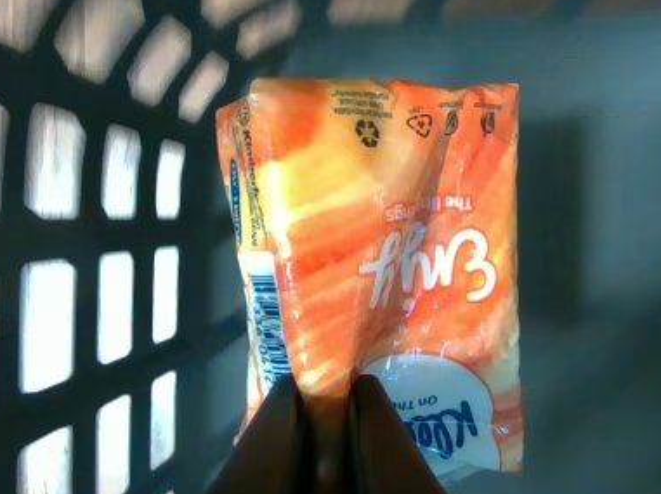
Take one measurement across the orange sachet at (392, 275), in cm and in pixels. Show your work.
Actual size ~ 4.9 cm
Edge pixels: (244, 278), (516, 273)
Size in the image = sqrt((516 - 244)**2 + (278 - 273)**2) = 272 px
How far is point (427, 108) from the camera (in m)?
0.090
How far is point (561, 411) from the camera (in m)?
0.161
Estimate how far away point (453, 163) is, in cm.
9.8
